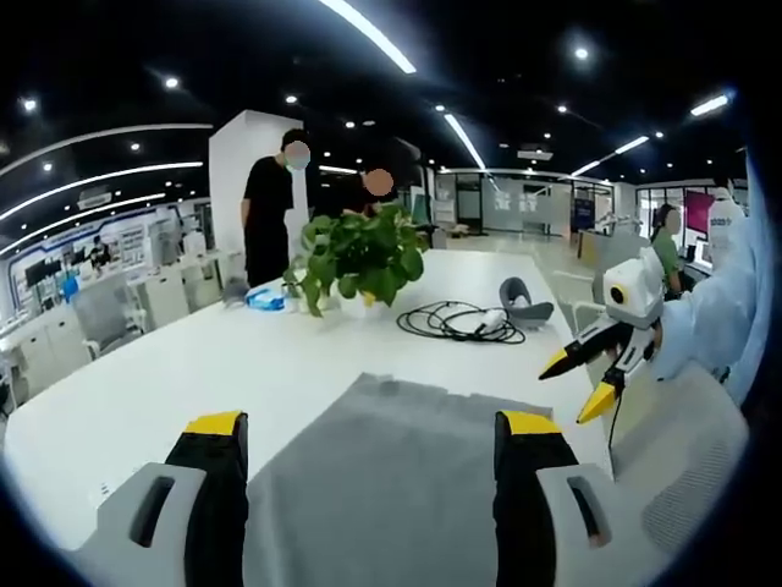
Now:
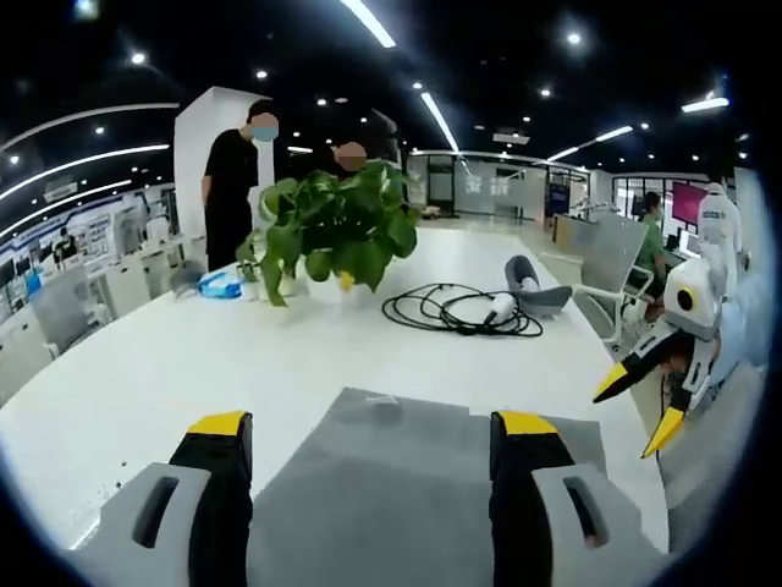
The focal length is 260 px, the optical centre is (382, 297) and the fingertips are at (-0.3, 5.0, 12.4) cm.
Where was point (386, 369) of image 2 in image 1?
[394, 366]
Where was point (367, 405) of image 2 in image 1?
[376, 383]
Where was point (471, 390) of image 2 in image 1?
[453, 379]
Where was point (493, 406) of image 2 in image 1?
[468, 389]
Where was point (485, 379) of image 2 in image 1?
[468, 374]
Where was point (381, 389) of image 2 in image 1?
[388, 374]
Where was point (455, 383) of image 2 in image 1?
[444, 375]
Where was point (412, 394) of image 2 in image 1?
[409, 379]
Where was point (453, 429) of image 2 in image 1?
[434, 403]
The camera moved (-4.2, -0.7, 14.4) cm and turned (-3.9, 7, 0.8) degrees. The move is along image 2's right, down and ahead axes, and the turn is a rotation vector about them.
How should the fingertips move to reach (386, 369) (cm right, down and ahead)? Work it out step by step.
Match in image 1: (394, 366)
Lens distortion: small
Without the rotation = (394, 366) rotated by (3.9, -7, -0.8) degrees = (363, 347)
Shift in x = 363 − 386 = -23 px
Pixels from centre = 363 − 382 = -19 px
Depth = (focal length × move right − pixels from centre × move ahead) ÷ shift = (260 × (-4.2) − (-19) × 14.4) ÷ (-23) = (-1092 − (-273.6)) ÷ (-23) = -818.4 ÷ (-23) = 35.6 cm
Right of the camera ≈ 0.6 cm
Down from the camera ≈ 10.2 cm
From the fingertips = (right, down, depth) − fingertips = (0.6, 10.2, 35.6) − (-0.3, 5.0, 12.4) = (0.9, 5.2, 23.2) cm
Between the fingers? no
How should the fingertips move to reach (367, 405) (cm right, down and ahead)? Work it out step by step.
Match in image 1: (376, 383)
Lens distortion: small
Without the rotation = (376, 383) rotated by (3.9, -7, -0.8) degrees = (345, 365)
Shift in y = 365 − 405 = -40 px
Pixels from centre = 365 − 297 = 68 px
Depth = (focal length × move down − pixels from centre × move ahead) ÷ shift = (260 × (-0.7) − 68 × 14.4) ÷ (-40) = (-182 − 979.2) ÷ (-40) = -1161.2 ÷ (-40) = 29.0 cm
Right of the camera ≈ -1.8 cm
Down from the camera ≈ 12.9 cm
From the fingertips = (right, down, depth) − fingertips = (-1.8, 12.9, 29.0) − (-0.3, 5.0, 12.4) = (-1.5, 7.9, 16.6) cm
Between the fingers? no
